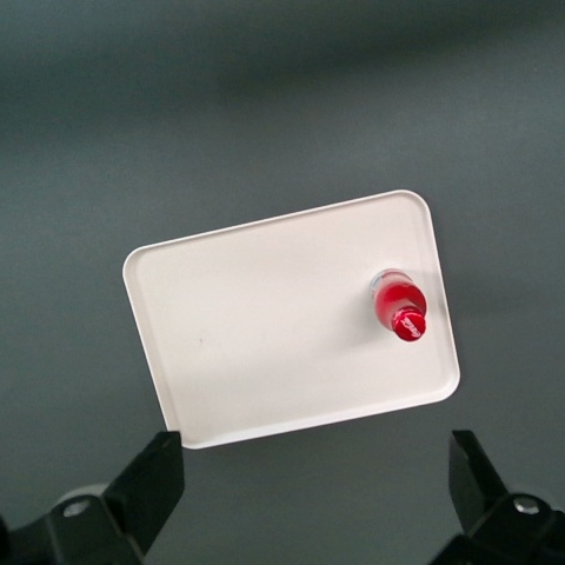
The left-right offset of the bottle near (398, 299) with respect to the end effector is 6 cm right.
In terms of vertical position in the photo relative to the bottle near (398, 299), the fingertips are further down.
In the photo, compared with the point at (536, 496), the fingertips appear higher.
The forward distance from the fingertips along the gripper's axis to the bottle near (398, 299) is 25 cm.
